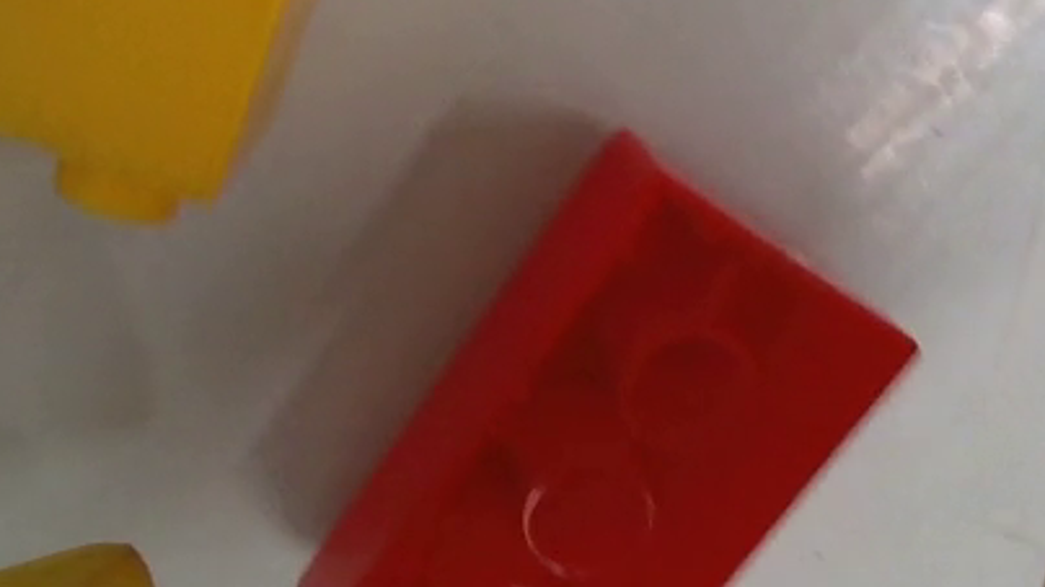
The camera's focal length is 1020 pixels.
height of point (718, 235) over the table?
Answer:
0.022 m
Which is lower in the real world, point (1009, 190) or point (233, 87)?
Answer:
point (1009, 190)
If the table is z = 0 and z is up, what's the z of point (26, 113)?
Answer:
0.031 m
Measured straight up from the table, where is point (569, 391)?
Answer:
0.022 m
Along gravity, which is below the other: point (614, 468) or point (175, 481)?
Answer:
point (175, 481)
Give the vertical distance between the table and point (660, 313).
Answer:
0.022 m
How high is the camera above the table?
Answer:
0.105 m
